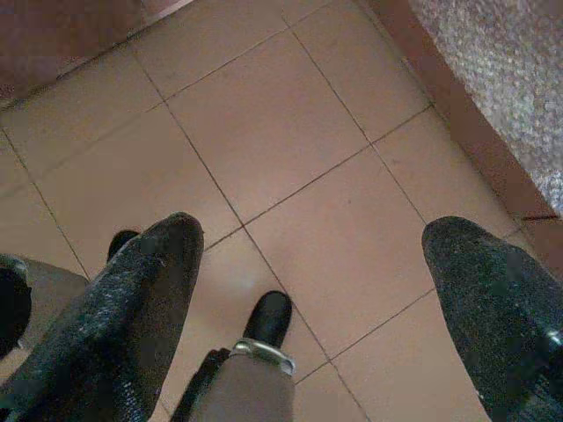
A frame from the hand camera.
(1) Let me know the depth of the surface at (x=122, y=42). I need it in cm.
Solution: 69.3 cm
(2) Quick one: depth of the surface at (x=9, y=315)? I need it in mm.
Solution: 309 mm
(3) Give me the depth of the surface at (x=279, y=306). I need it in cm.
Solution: 62.4 cm
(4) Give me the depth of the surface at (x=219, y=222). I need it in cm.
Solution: 66.5 cm
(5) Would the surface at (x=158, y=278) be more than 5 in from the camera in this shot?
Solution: No
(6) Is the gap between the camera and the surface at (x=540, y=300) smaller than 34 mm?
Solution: No
